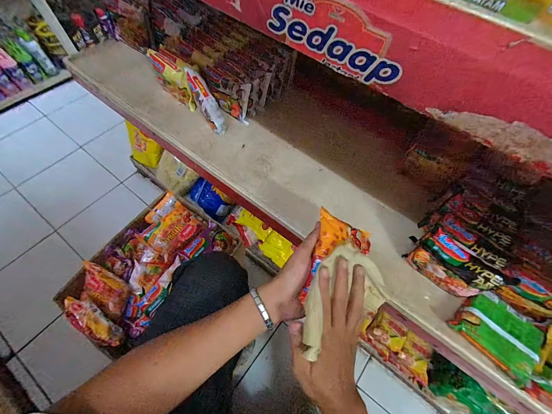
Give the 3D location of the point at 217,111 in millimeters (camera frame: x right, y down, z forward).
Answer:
(-136, -221, 578)

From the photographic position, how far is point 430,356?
736 mm

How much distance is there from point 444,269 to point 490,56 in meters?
0.400

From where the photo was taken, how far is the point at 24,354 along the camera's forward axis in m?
0.832

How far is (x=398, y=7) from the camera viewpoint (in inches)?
6.36

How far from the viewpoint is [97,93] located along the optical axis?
0.715 m

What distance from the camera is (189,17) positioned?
2.322 ft

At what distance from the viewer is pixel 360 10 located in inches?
6.85

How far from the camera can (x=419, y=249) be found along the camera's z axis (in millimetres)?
476

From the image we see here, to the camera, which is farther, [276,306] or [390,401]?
[390,401]

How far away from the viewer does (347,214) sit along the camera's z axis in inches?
22.12

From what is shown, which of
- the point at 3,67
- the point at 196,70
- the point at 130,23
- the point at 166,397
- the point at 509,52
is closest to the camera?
the point at 509,52

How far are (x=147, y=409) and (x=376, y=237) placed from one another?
467 millimetres

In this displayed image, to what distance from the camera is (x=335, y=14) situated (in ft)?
0.611

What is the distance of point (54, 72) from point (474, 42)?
213.8cm

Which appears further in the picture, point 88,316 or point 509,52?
point 88,316

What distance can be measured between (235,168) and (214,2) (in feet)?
1.157

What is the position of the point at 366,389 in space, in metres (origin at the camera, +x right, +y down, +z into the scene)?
(0.296, 0.595, 0.815)

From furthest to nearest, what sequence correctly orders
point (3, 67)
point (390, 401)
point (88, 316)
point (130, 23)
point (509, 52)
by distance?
point (3, 67), point (390, 401), point (130, 23), point (88, 316), point (509, 52)

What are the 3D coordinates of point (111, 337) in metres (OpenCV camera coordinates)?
(-0.328, 0.260, 0.499)

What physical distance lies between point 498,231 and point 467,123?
39.5 cm

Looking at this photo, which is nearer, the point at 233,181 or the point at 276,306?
the point at 276,306

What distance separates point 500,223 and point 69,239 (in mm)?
1491
